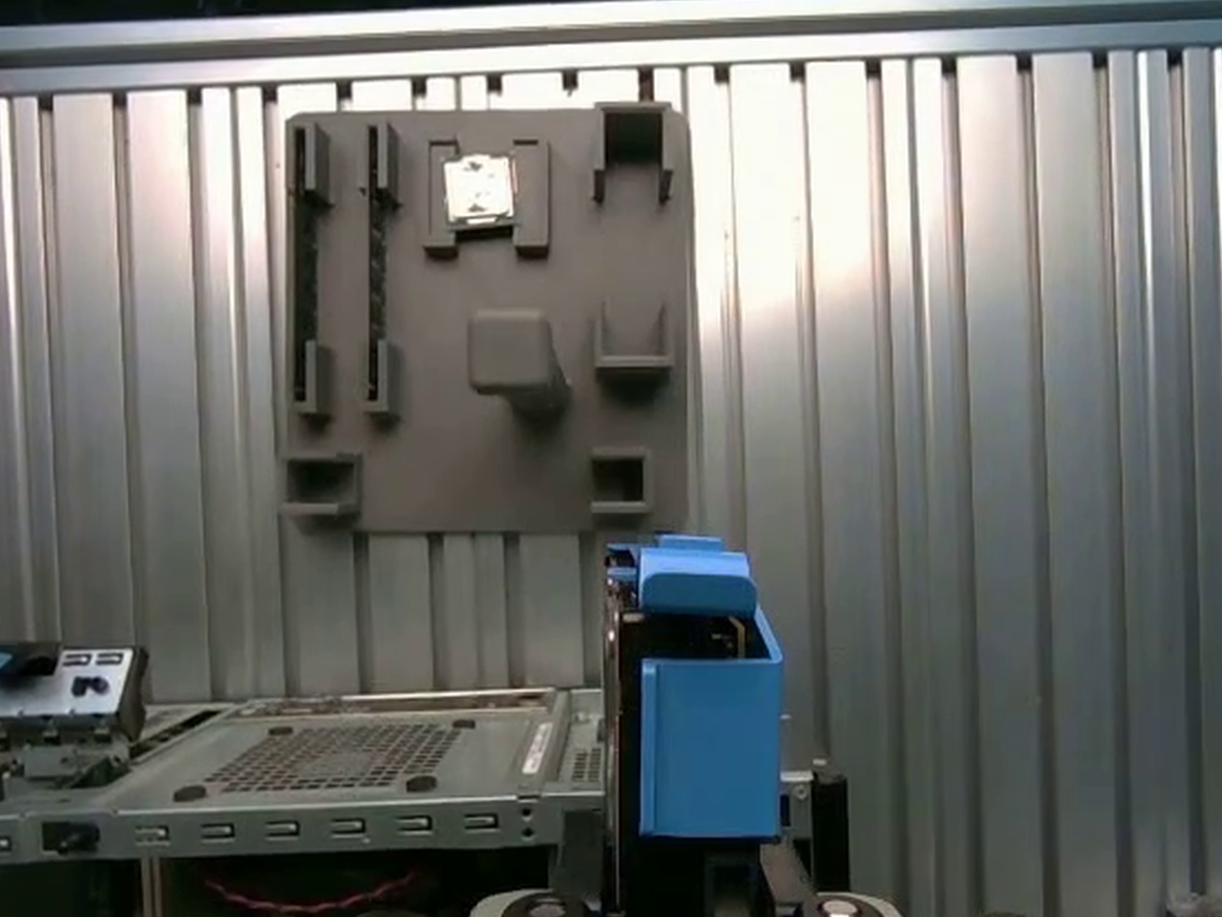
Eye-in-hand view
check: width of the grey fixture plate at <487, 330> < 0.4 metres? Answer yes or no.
Yes
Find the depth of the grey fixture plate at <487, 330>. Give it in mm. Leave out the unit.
312
